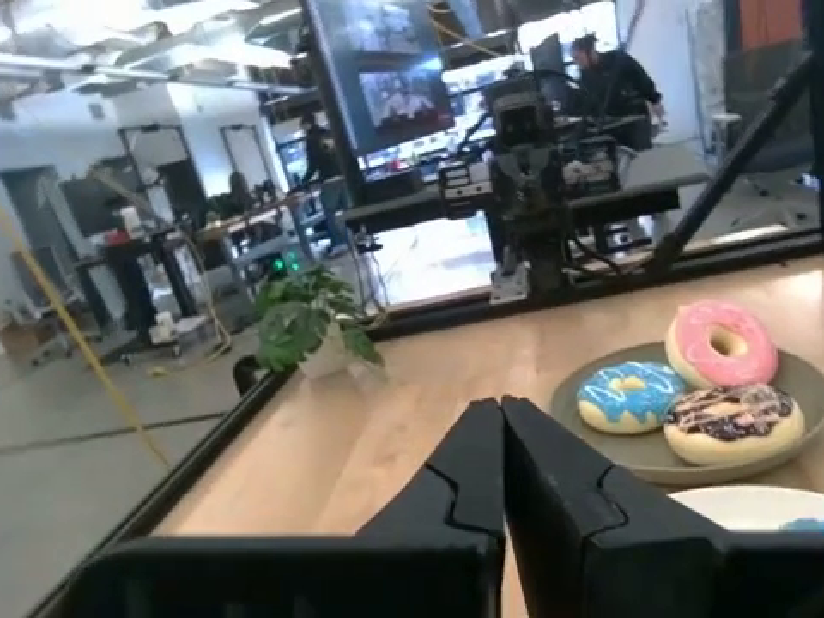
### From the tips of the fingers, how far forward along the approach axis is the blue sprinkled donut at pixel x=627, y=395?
Around 28.2 centimetres to go.

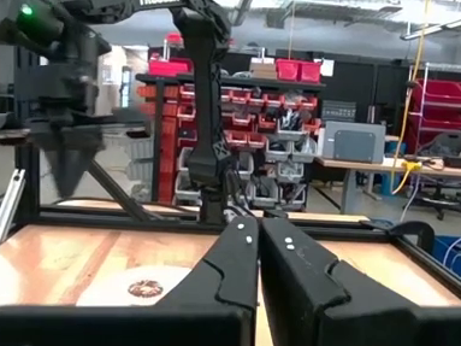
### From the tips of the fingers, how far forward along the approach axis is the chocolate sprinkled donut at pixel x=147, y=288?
Around 30.9 centimetres to go.

